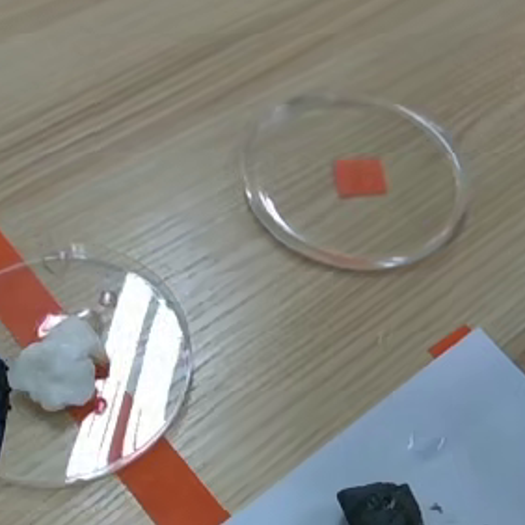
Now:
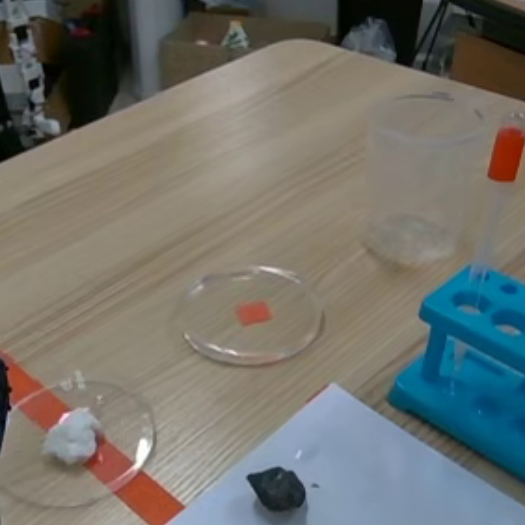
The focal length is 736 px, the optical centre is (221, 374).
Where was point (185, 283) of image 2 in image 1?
[256, 107]
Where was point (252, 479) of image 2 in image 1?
[344, 497]
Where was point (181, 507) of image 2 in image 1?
[223, 515]
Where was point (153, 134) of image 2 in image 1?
out of view
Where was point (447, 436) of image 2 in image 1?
out of view
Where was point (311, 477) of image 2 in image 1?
[432, 493]
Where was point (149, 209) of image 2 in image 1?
out of view
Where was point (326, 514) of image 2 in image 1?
out of view
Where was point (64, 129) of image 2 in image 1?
out of view
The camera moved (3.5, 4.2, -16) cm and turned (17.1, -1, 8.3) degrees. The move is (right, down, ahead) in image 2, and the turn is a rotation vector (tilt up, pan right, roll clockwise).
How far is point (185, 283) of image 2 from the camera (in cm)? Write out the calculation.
In image 1: (256, 107)
Lens distortion: small
With the camera's turn undone = (256, 107) rotated by (-17.1, 1, -8.3) degrees = (245, 334)
Disparity in x = 245 − 185 = 60 px
Pixels from centre = 245 − 221 = 24 px
Depth = (focal length × move right − pixels from centre × move ahead) ÷ disparity = (736 × 3.5 − 24 × (-16)) ÷ 60 = (2576 − (-384)) ÷ 60 = 2960 ÷ 60 = 49.3 cm
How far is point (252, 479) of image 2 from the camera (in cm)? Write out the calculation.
In image 1: (344, 497)
Lens distortion: small
With the camera's turn undone = (344, 497) rotated by (-17.1, 1, -8.3) degrees = (405, 719)
Disparity in y = 719 − 479 = 240 px
Pixels from centre = 719 − 374 = 345 px
Depth = (focal length × move down − pixels from centre × move ahead) ÷ disparity = (736 × 4.2 − 345 × (-16)) ÷ 240 = (3091.2 − (-5520)) ÷ 240 = 8611.2 ÷ 240 = 35.9 cm
